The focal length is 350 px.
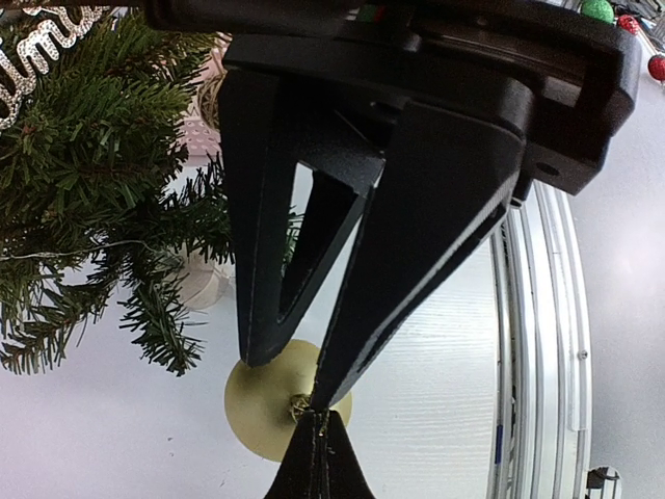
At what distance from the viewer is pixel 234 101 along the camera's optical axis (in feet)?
0.247

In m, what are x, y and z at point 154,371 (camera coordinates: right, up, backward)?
(-0.182, -0.138, -0.337)

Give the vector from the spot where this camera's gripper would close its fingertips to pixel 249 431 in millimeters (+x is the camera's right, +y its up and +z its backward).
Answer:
(-29, -22, -33)

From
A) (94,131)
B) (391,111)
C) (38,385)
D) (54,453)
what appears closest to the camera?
(391,111)

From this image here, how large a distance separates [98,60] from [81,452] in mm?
423

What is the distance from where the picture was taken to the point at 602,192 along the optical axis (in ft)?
1.258

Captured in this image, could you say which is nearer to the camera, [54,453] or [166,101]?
[166,101]

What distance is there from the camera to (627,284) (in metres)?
0.337

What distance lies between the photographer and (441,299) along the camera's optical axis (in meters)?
0.354

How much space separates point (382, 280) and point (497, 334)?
33.7 cm

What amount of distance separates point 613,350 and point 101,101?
503 millimetres

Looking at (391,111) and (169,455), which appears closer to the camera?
(391,111)

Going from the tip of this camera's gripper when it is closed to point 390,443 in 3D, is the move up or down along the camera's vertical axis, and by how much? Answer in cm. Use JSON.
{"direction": "down", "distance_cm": 14.1}

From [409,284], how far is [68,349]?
0.453 m

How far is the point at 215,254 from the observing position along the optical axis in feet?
0.552

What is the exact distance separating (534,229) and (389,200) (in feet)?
1.281

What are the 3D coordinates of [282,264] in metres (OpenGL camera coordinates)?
(-0.011, -0.005, -0.093)

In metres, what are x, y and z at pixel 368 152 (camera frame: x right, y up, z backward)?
(0.015, 0.029, -0.111)

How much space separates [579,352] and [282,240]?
0.388 m

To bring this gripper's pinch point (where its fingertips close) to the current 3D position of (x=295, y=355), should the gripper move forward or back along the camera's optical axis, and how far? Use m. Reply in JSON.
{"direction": "forward", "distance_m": 0.038}

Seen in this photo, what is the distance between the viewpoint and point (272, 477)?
295 millimetres

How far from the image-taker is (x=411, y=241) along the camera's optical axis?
0.061 meters

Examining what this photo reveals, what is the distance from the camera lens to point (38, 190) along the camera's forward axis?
0.313 ft

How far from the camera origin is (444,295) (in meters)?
0.356

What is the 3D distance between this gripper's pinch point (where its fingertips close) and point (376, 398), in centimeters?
25.4

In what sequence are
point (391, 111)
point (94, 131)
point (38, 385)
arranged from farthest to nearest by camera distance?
point (38, 385) → point (94, 131) → point (391, 111)

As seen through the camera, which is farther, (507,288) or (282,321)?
(507,288)
